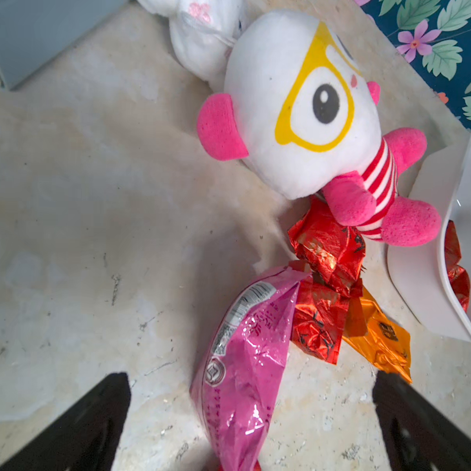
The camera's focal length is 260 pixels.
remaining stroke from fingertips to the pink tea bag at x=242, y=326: 6 centimetres.
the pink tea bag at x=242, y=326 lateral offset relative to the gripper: 1 centimetre left.
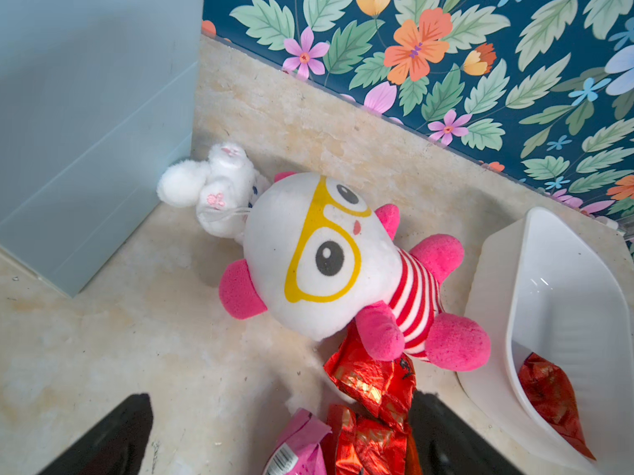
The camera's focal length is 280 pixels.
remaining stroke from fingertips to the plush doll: 10 centimetres.
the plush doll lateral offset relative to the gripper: 3 centimetres right.
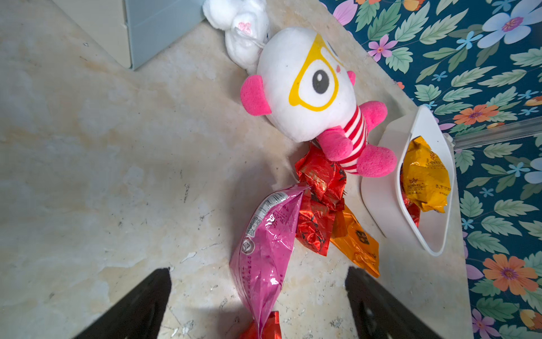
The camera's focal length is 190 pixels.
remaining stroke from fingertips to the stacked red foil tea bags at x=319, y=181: 14 centimetres.
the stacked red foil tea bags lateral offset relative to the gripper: 7 centimetres right.
